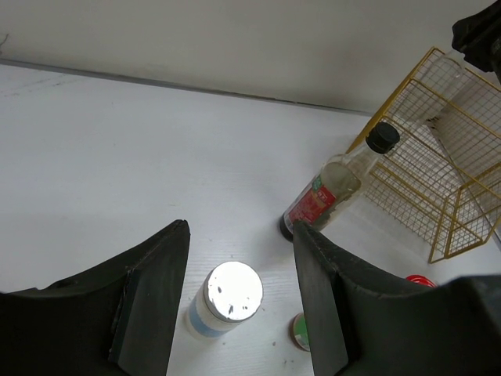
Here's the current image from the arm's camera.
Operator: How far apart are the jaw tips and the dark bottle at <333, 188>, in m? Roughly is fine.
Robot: Around 0.27 m, I'd say.
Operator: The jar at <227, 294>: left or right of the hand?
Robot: Left, no doubt.
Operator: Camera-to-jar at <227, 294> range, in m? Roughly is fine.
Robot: Depth: 0.28 m.
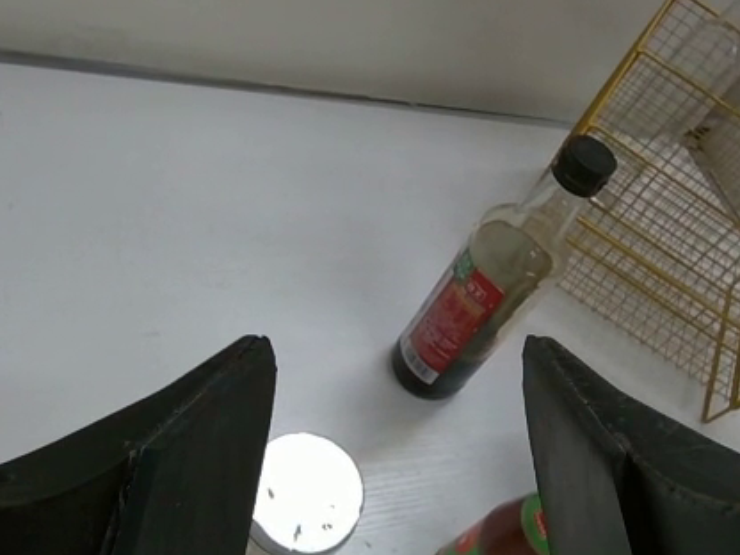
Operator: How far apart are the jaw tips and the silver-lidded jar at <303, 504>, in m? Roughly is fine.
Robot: Around 0.19 m, I'd say.
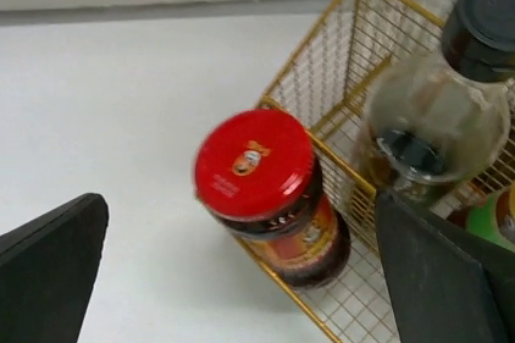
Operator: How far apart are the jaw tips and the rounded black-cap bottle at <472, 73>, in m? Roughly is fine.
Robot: Around 0.09 m, I'd say.
